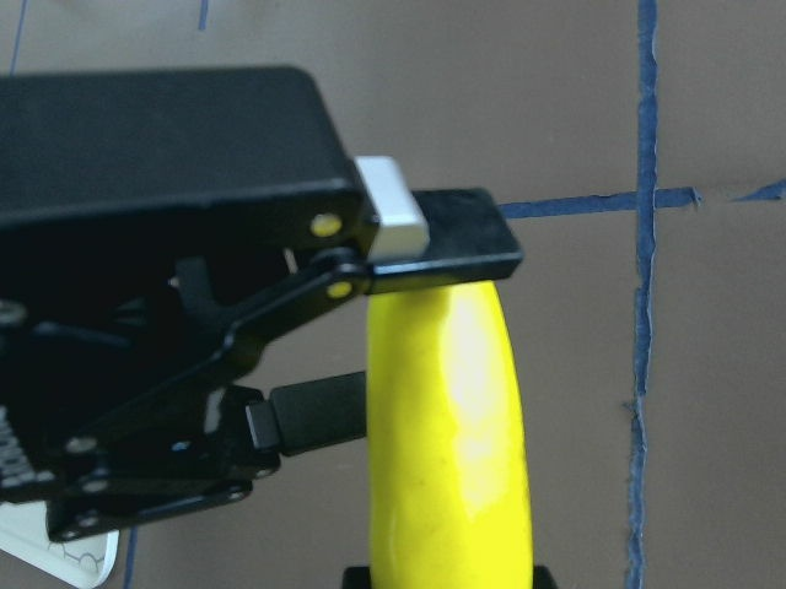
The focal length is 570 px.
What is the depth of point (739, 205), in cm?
27.9
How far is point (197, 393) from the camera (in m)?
0.10
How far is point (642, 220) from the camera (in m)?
0.30
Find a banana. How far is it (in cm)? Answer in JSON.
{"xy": [451, 527], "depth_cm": 11.0}
